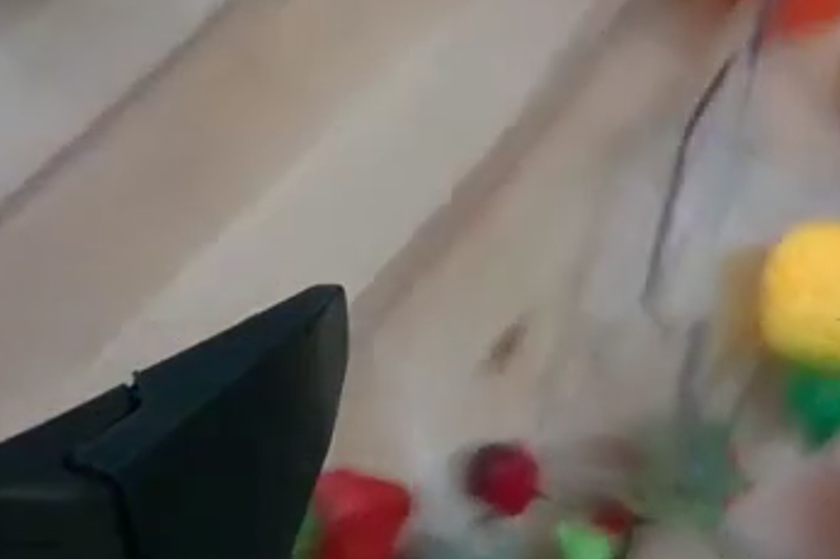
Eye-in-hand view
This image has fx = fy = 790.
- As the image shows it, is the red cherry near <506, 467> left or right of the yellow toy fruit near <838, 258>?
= left
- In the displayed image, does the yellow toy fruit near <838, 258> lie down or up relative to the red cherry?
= up
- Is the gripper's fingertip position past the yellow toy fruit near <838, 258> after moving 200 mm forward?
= Yes
